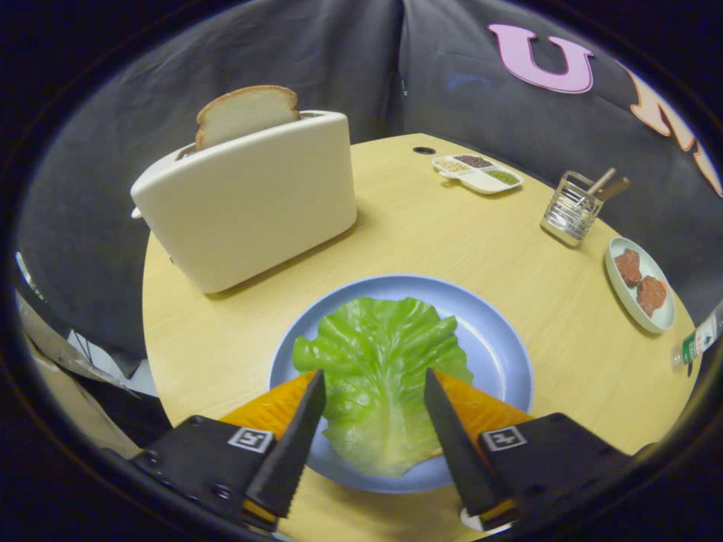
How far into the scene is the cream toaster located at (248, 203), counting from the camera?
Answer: The cream toaster located at (248, 203) sits about 7.5 inches away.
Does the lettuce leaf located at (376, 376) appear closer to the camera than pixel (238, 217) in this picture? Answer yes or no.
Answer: Yes
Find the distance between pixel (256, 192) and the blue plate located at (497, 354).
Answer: Roughly 10.1 inches in a straight line.
